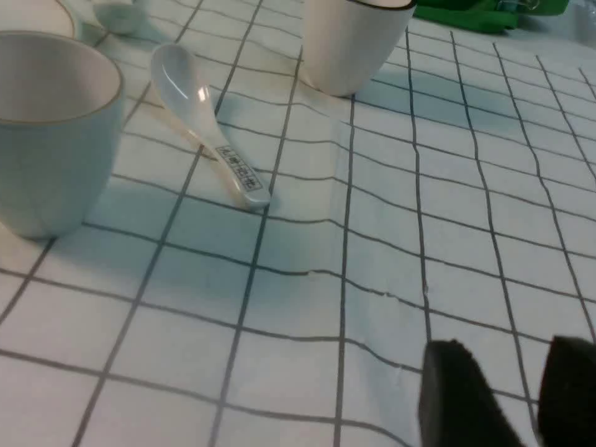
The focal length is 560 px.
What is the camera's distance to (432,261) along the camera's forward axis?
322mm

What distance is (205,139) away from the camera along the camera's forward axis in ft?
1.141

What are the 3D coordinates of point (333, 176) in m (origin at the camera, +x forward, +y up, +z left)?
(0.358, 0.030, -0.023)

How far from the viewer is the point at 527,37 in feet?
2.071

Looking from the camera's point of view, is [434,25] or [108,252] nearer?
[108,252]

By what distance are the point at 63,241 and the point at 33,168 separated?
2.22 inches

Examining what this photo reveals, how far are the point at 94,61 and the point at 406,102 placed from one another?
0.265 metres

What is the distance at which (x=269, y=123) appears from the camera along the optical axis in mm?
386

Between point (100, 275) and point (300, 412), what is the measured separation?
0.111 m

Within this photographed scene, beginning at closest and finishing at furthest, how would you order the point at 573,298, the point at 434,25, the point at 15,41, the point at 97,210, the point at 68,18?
the point at 15,41 → the point at 97,210 → the point at 573,298 → the point at 68,18 → the point at 434,25

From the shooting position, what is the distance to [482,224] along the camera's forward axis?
14.12 inches

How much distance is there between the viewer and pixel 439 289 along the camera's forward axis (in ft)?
1.005

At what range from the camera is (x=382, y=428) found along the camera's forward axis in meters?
0.237

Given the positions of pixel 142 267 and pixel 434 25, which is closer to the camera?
pixel 142 267

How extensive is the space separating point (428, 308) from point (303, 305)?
6.9 cm

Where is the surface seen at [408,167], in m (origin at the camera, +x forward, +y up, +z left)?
(0.387, 0.039, -0.076)

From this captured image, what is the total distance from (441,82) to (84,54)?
0.327 meters

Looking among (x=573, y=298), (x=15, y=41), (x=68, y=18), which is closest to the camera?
(x=15, y=41)

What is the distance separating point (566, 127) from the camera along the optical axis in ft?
1.600

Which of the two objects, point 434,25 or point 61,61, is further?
point 434,25

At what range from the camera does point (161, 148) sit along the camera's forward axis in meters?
0.340

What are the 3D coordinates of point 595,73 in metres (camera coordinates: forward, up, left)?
(0.598, 0.158, -0.314)

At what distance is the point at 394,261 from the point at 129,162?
161mm
